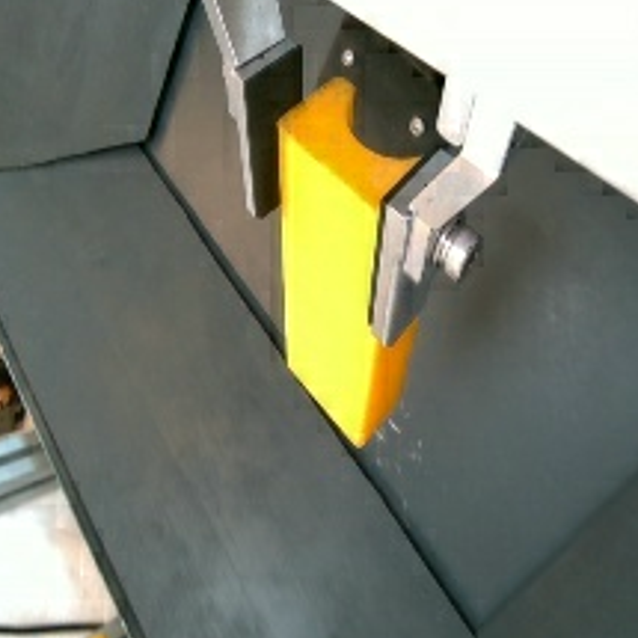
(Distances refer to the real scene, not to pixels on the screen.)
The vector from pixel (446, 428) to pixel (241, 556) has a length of 18.4 centimetres.
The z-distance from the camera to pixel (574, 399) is 31.5 centimetres.
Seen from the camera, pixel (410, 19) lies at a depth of 8.1 centimetres.
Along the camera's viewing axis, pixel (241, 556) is 37.5 centimetres out.
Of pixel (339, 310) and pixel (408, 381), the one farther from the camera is pixel (408, 381).
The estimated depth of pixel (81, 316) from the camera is 45.7 centimetres.
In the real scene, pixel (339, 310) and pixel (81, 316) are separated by 39.0 centimetres, point to point.
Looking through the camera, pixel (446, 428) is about 36.5 centimetres away.
